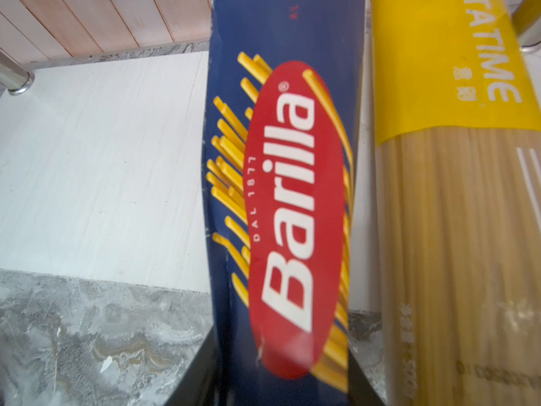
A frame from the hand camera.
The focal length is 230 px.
Query: Find the distance between pixel [342, 23] and the camera.
Result: 9.0 cm
Query: Find the distance between the narrow box at [288, 210] and the camera.
Result: 7.2 cm
Query: Find the distance between pixel [41, 280] and the camera.
Result: 23.8 cm
Query: Find the distance between pixel [143, 308] and the camera.
Result: 20.9 cm
Query: Find the distance between pixel [72, 326] and the camera.
Result: 21.4 cm
Query: Find the distance between pixel [213, 68] and the camera.
Result: 9.1 cm
Query: Need depth of pixel [477, 227] from the camera.
Result: 10.2 cm
